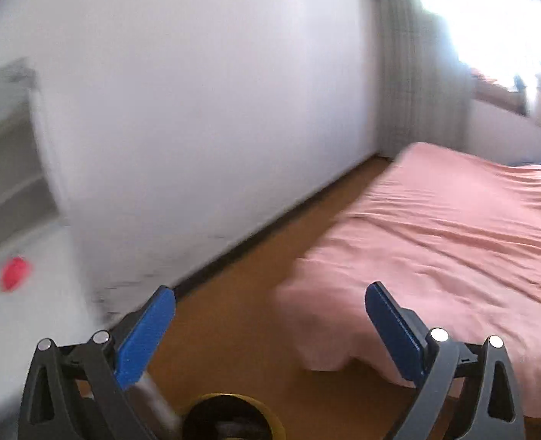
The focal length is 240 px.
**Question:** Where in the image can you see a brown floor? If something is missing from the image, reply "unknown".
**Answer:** (270,270)

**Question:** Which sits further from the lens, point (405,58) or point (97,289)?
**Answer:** Point (405,58)

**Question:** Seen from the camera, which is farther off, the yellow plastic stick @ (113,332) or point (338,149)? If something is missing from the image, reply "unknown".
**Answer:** unknown

